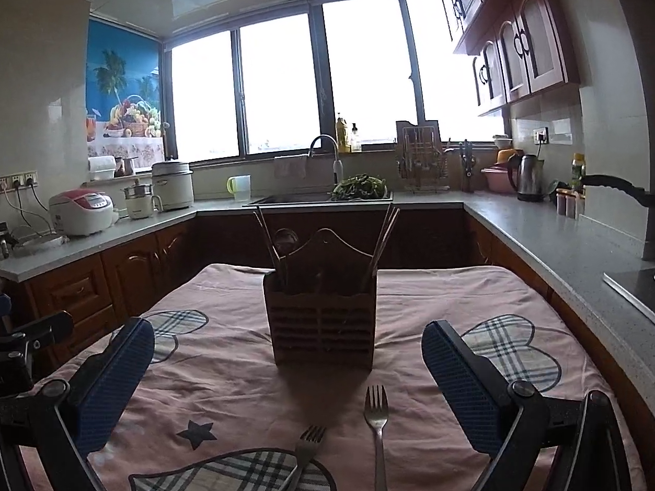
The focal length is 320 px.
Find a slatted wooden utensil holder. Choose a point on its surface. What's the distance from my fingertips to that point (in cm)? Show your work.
Where the fingertips would meet: at (288, 315), depth ~ 12.9 cm
Slatted wooden utensil holder: at (321, 296), depth ~ 39.8 cm
Forward = object depth - fingertip depth = 39.8 - 12.9 = 26.9 cm
Right of the fingertips ~ 4.3 cm
Down from the fingertips ~ 5.1 cm
Total distance = sqrt(forward**2 + right**2 + down**2) = sqrt(26.9**2 + 4.3**2 + 5.1**2) = 27.7 cm
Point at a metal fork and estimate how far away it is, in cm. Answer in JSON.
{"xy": [376, 409], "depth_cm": 32.0}
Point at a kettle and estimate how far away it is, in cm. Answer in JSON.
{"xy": [530, 166], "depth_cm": 119.2}
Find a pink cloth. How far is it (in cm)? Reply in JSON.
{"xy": [219, 376], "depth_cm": 41.5}
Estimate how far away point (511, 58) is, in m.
1.026
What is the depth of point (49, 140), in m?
1.371
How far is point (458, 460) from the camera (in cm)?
21.2
